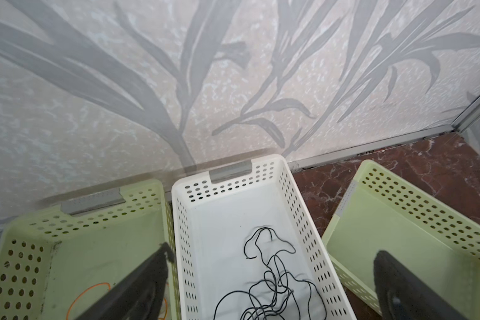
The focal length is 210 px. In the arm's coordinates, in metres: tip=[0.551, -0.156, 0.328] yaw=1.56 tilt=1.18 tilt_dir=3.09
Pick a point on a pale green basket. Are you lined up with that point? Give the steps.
Pale green basket: at (388, 216)
Where the gripper would land, going straight down: (249, 315)
Offset right in the picture ~ 0.285 m
Offset up in the picture ~ 0.156 m
Picture right, in the arm's axes = (cos(yaw), sin(yaw)) = (cos(1.56), sin(1.56)) = (0.011, 1.000)
Picture up, in the arm's axes = (-sin(yaw), cos(yaw)) = (-1.000, 0.011)
Move = offset right * picture right + offset up * picture up = 0.285 * (0.011, 1.000) + 0.156 * (-1.000, 0.011) = (-0.153, 0.287) m
Target = tip + move = (0.551, -0.156) + (-0.153, 0.287) = (0.398, 0.131) m
Length of the move = sqrt((-0.153)**2 + 0.287**2) = 0.325 m
Lined up (within 0.02 m)? 0.325 >= 0.02, so no
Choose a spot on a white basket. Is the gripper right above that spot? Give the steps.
White basket: at (220, 210)
Where the gripper would land, going straight down: (249, 315)
Offset right in the picture ~ -0.068 m
Offset up in the picture ~ 0.157 m
Picture right, in the arm's axes = (cos(yaw), sin(yaw)) = (cos(1.56), sin(1.56)) = (0.011, 1.000)
Picture up, in the arm's axes = (-sin(yaw), cos(yaw)) = (-1.000, 0.011)
Move = offset right * picture right + offset up * picture up = -0.068 * (0.011, 1.000) + 0.157 * (-1.000, 0.011) = (-0.158, -0.066) m
Target = tip + move = (0.551, -0.156) + (-0.158, -0.066) = (0.393, -0.222) m
Length of the move = sqrt((-0.158)**2 + (-0.066)**2) = 0.171 m
Lined up (within 0.02 m)? 0.171 >= 0.02, so no
